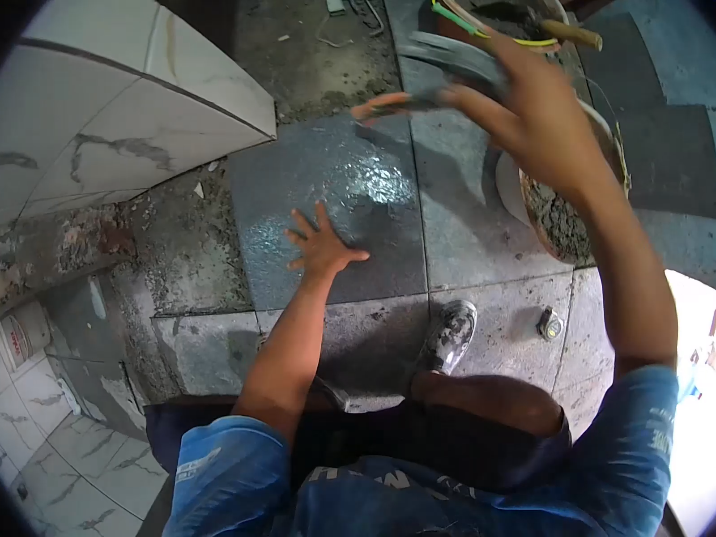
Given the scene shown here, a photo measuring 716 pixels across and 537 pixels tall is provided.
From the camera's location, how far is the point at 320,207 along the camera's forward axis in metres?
0.529

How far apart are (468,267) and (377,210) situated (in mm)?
230

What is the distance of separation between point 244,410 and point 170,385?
675mm

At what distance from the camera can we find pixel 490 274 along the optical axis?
22.20 inches

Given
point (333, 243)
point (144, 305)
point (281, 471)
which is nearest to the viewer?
point (281, 471)

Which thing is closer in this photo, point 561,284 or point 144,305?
point 561,284

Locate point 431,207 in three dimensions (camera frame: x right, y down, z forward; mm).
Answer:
(149, -124, 542)

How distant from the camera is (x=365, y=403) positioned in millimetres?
662

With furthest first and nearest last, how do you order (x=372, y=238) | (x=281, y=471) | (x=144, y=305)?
(x=144, y=305) → (x=372, y=238) → (x=281, y=471)

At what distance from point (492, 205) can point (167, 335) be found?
0.933 meters

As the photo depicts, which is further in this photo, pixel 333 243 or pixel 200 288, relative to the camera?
pixel 200 288

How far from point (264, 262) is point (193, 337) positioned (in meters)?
0.343

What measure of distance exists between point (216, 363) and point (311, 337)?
1.585 ft

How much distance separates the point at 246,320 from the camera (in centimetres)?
62.6

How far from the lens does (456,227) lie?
1.788ft

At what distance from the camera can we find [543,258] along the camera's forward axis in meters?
0.541

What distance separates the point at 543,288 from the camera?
1.853 ft

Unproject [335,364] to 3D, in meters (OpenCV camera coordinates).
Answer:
(-0.056, 0.231, 0.640)

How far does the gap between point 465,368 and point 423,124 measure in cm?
57.9

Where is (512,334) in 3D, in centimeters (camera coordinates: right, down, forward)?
(38.3, 16.3, 59.5)

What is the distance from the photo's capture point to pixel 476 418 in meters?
0.233

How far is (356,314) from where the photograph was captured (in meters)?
0.605
